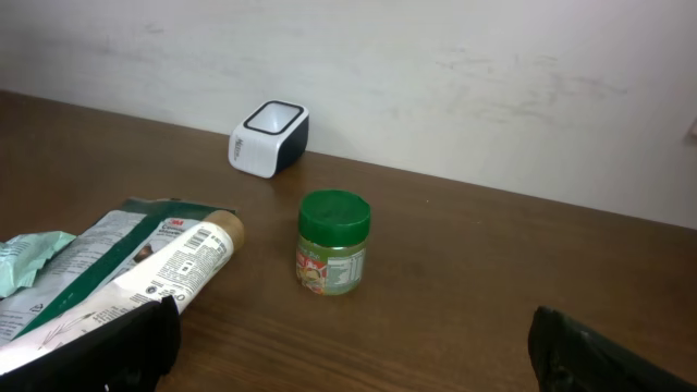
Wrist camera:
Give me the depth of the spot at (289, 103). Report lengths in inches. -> Estimated at 23.7in.
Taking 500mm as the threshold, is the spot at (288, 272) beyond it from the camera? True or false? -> False
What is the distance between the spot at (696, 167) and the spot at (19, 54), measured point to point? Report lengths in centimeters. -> They're about 126.0cm apart.
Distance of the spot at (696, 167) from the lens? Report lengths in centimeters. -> About 51.5cm from the camera.
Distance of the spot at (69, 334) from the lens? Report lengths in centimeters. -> Around 22.7cm.
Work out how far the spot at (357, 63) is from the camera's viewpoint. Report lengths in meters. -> Depth: 0.577m.
